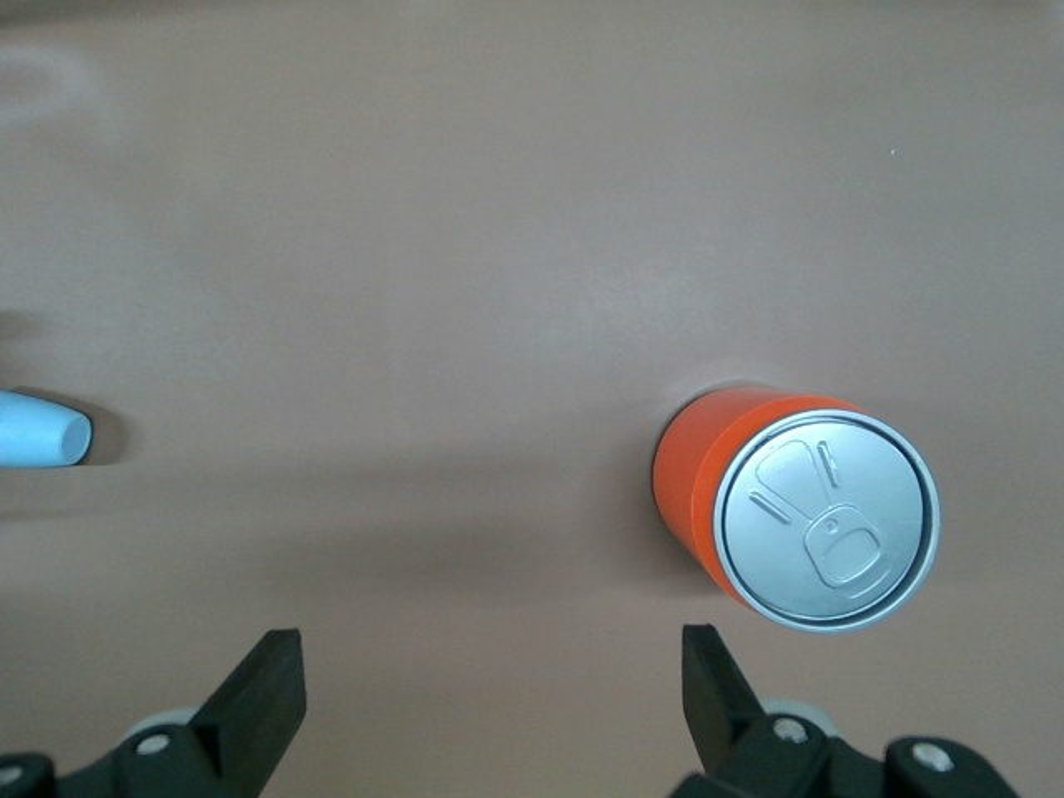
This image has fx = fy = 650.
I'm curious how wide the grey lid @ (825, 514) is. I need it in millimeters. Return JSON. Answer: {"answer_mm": 164}
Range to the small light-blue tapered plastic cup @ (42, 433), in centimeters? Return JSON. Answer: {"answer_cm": 61.2}
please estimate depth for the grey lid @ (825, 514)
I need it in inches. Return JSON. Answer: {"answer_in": 18.4}
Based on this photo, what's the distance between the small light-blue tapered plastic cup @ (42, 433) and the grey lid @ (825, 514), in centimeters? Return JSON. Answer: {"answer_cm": 70.3}
